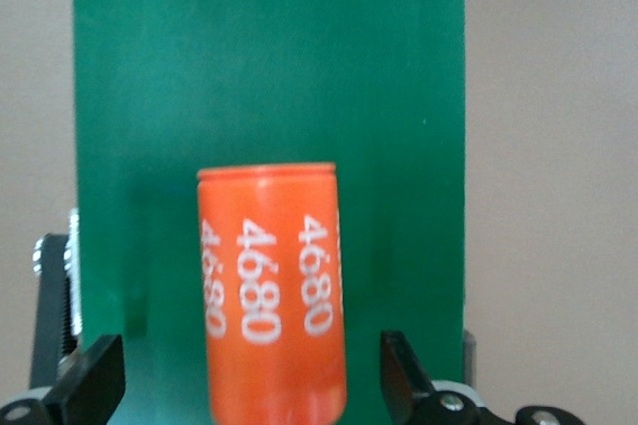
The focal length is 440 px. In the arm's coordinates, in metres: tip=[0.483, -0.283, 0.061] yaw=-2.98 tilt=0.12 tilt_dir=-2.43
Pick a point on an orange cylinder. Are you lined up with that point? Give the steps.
Orange cylinder: at (273, 297)
Going straight down, the gripper lands at: (254, 342)
Offset right in the picture: about 0.005 m
Offset up in the picture: about 0.029 m
Picture right, in the arm's axes = (cos(yaw), sin(yaw)) = (cos(-2.98), sin(-2.98)) = (-0.987, -0.161)
Picture up, in the arm's axes = (-sin(yaw), cos(yaw)) = (0.161, -0.987)
Move = offset right * picture right + offset up * picture up = 0.005 * (-0.987, -0.161) + 0.029 * (0.161, -0.987) = (0.000, -0.029) m
New position = tip + move = (0.483, -0.283) + (0.000, -0.029) = (0.483, -0.312) m
Length of the move = sqrt(0.000^2 + (-0.029)^2) = 0.029 m
Lined up (within 0.02 m)? 0.029 >= 0.02, so no
